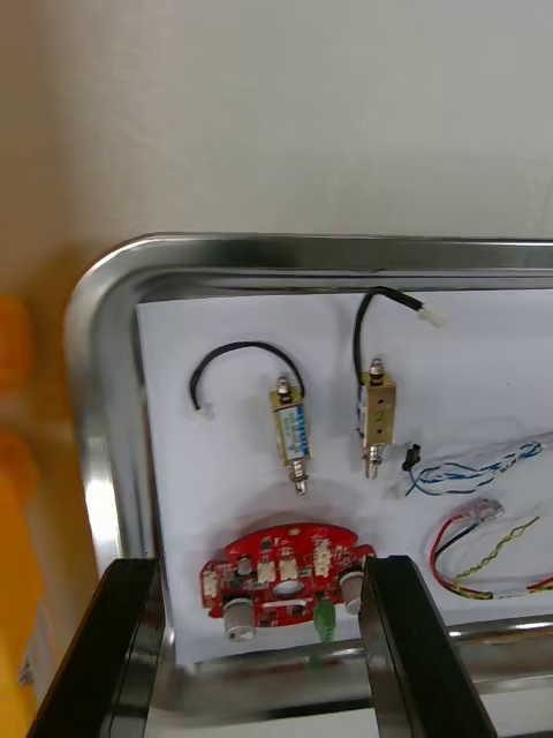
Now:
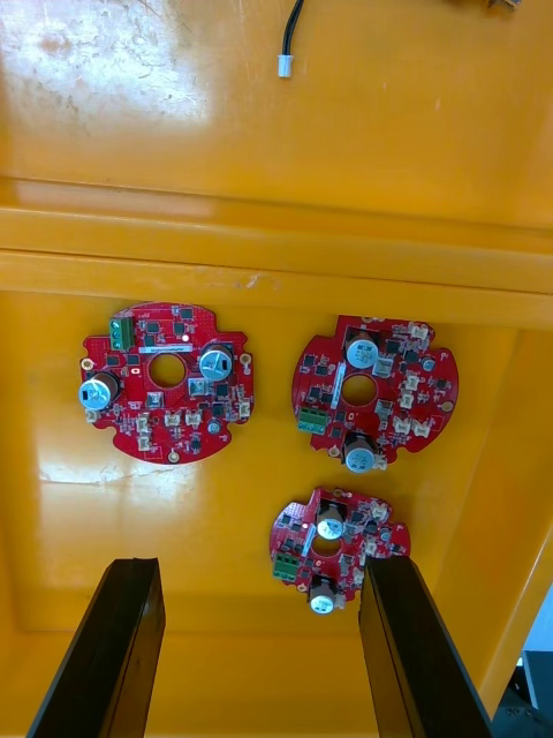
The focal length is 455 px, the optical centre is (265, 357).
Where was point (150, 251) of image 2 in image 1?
out of view
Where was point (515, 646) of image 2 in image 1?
out of view
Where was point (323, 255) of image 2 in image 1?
out of view
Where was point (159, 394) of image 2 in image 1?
out of view
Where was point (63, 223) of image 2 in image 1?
out of view
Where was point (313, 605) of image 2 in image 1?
out of view
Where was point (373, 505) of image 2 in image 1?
out of view
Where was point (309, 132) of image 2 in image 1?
out of view
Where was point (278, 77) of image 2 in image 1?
out of view
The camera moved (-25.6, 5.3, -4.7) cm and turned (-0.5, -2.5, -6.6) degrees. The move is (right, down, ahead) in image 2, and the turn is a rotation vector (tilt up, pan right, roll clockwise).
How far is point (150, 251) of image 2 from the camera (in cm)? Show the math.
Same point in image 1: out of view, so can't triangulate
Depth ≈ 16.3 cm
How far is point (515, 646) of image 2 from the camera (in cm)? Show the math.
Same point in image 1: out of view, so can't triangulate
Depth ≈ 25.9 cm
